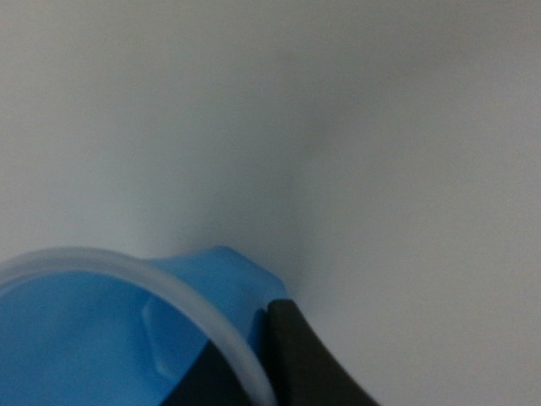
Prompt: Range to the spot at (96, 101)?
Response: 15.8 cm

Prompt: Estimate the distance from the camera to the cup at (79, 346). Answer "None" if you can't see it.
Response: 15.2 cm

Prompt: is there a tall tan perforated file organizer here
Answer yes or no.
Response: no

